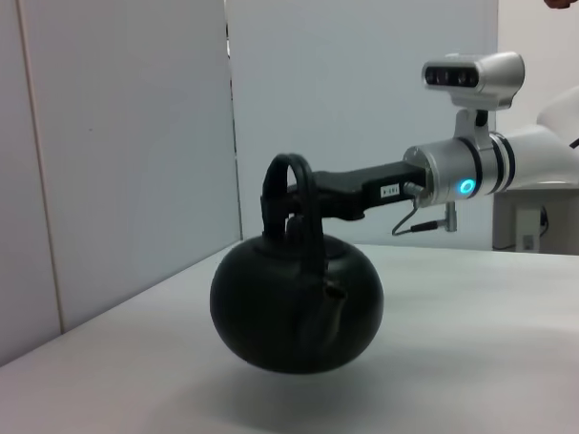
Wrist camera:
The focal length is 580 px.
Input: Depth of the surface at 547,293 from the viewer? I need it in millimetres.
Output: Approximately 653 millimetres.
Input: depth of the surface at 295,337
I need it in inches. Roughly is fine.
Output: Close to 15 inches.
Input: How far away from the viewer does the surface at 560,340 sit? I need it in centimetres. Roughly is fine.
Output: Roughly 53 centimetres from the viewpoint.
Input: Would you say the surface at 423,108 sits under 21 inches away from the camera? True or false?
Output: False.
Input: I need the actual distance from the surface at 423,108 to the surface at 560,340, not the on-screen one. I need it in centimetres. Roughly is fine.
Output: Straight line: 41 centimetres.
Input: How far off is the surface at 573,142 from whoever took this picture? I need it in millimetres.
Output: The depth is 506 millimetres.
